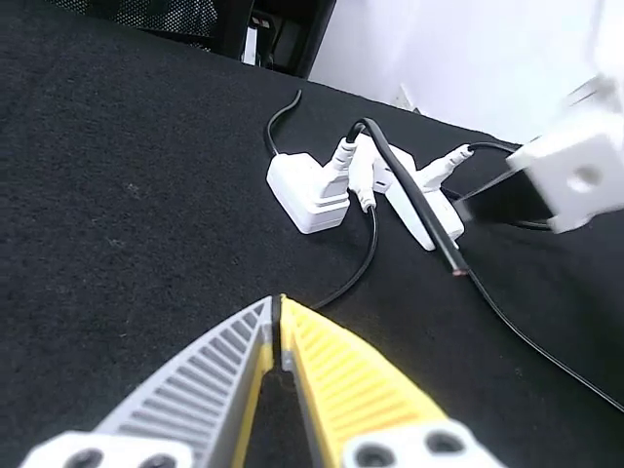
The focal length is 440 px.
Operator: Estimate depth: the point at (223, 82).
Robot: Approximately 33.9 cm
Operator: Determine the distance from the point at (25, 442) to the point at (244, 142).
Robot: Approximately 20.3 cm
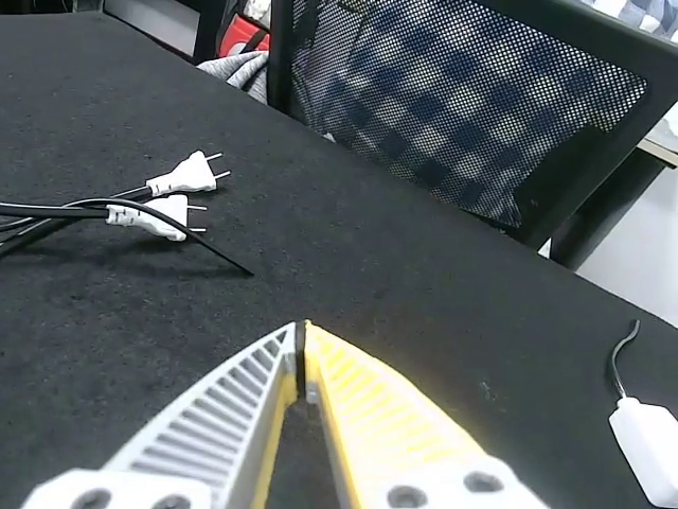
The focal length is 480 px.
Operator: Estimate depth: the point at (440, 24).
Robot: Approximately 45.9 cm
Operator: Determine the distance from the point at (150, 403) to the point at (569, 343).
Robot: Approximately 25.7 cm
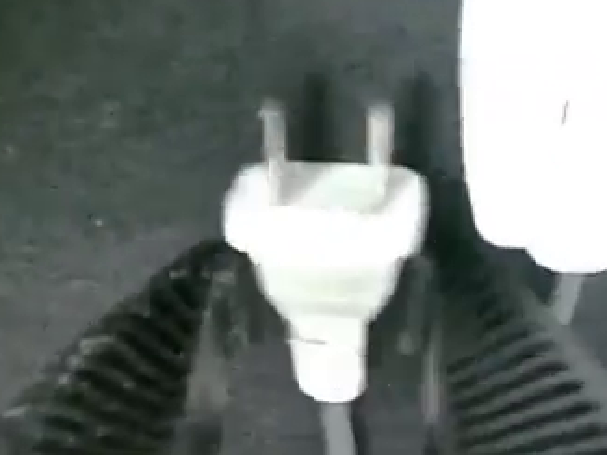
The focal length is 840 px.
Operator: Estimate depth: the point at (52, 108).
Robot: Approximately 11.9 cm
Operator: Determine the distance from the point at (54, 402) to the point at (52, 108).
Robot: Approximately 4.2 cm
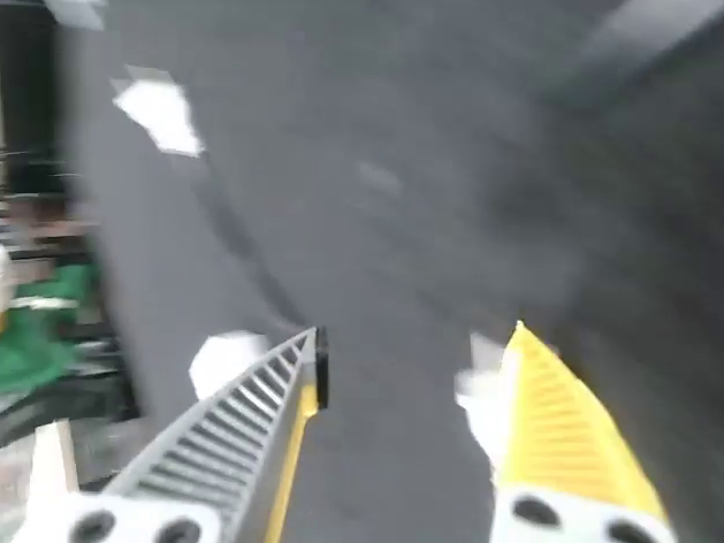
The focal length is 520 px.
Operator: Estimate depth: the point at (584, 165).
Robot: Approximately 12.4 cm
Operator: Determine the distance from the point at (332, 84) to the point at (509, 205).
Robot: Approximately 9.0 cm
